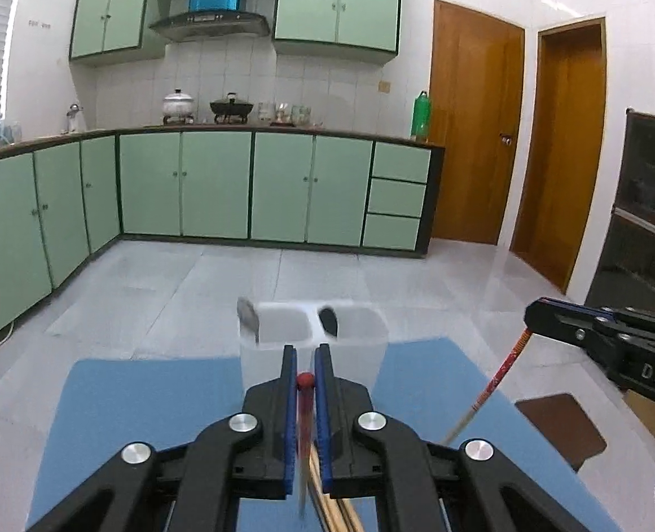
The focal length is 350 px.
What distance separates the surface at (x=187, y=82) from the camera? 86.8 inches
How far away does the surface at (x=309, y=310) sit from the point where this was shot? 14.3 inches
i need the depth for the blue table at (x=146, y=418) 12.8 inches
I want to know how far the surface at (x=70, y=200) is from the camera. 56.2 inches
